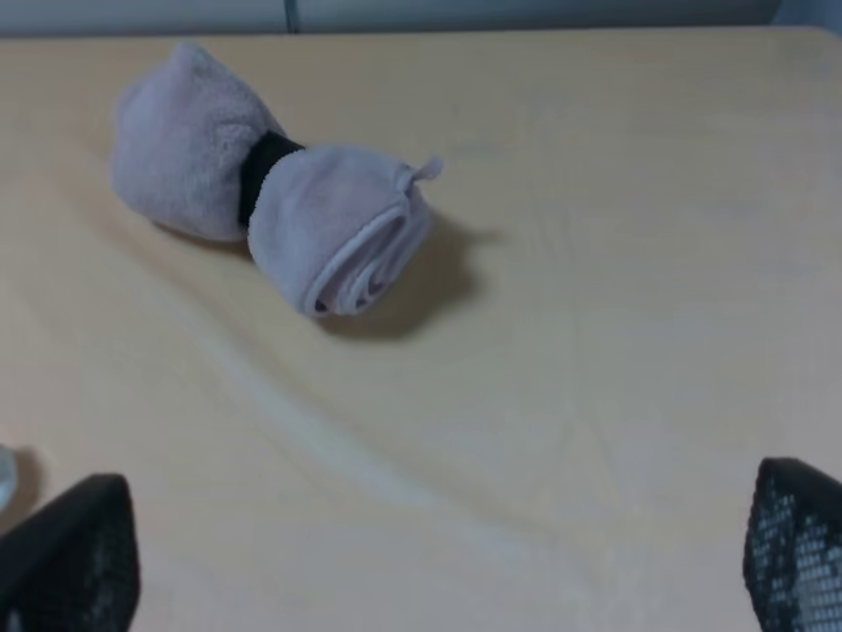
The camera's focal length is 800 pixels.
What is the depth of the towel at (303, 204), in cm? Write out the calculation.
True size ≈ 17.7 cm
Edge pixels: (116, 116), (410, 255)
Size in pixels = √((410 − 116)² + (255 − 116)²) = 325 px
Depth = focal length × true size ÷ size in pixels = 800 × 17.7 ÷ 325 = 43.6 cm
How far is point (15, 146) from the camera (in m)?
0.508
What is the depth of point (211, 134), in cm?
42.1
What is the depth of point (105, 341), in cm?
45.3
